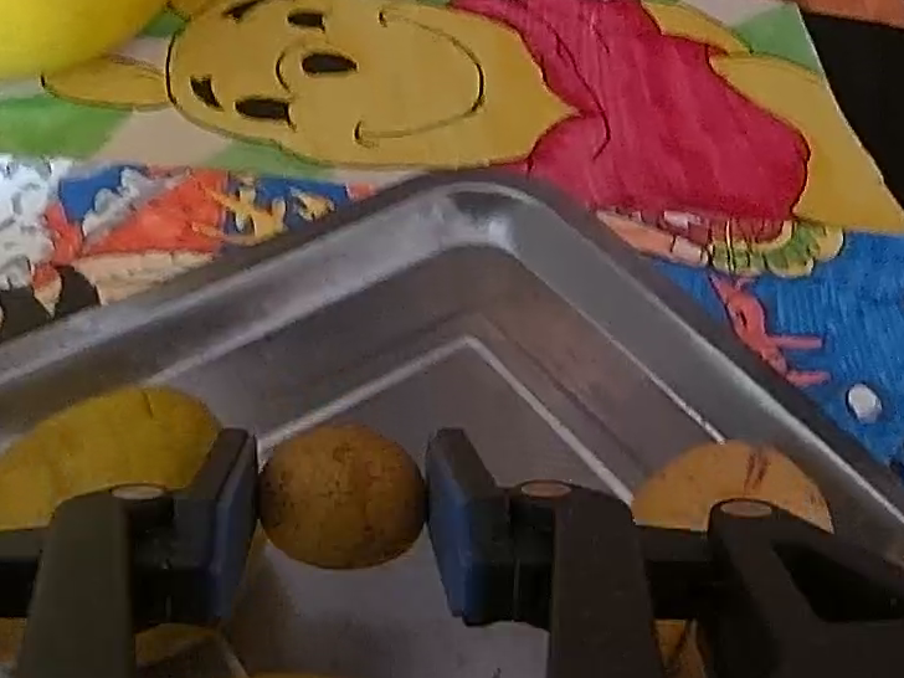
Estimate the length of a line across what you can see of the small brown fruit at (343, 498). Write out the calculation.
Actual span ≈ 2.4 cm
Edge pixels: (343, 424), (343, 570)
Span in the image = 570 - 424 = 146 px
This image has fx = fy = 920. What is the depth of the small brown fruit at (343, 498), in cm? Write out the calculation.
Distance = focal length × actual span / span in the image = 920 × 2.4 / 146 = 15.1 cm
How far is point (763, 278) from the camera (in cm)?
26.9
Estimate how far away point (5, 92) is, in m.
0.37
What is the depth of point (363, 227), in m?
0.27
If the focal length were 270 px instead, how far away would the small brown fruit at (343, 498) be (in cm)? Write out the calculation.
Distance = focal length × actual span / span in the image = 270 × 2.4 / 146 = 4.4 cm
